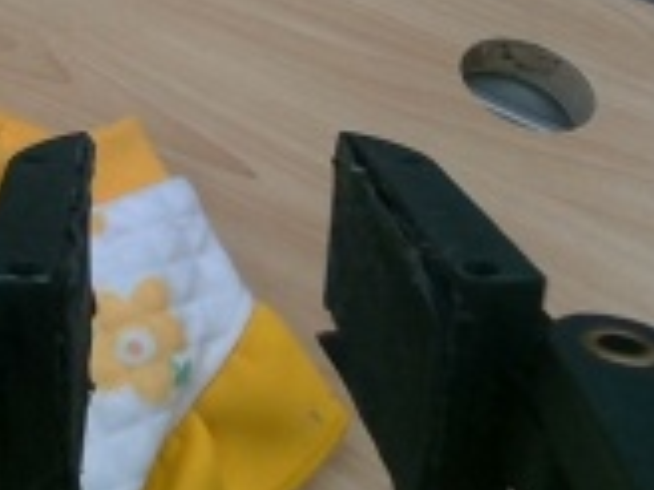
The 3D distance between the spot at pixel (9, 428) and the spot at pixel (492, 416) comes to four centimetres.
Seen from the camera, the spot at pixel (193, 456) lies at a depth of twenty-one centimetres.
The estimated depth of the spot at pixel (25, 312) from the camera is seven centimetres.
